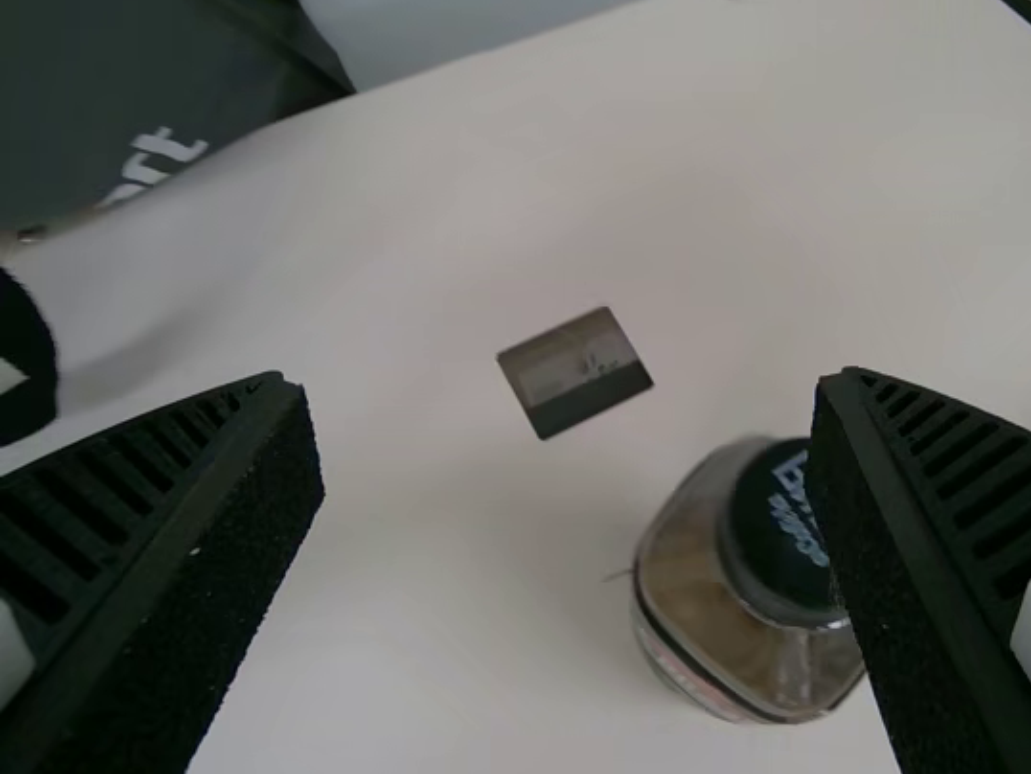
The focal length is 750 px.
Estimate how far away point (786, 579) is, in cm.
15.5
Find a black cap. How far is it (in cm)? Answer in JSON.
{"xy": [769, 537], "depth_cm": 15.9}
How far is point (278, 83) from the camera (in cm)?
42.4
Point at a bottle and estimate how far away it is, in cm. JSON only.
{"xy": [742, 625], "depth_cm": 17.1}
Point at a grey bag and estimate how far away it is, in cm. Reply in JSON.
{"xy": [150, 50], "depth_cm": 32.3}
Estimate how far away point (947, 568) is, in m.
0.079
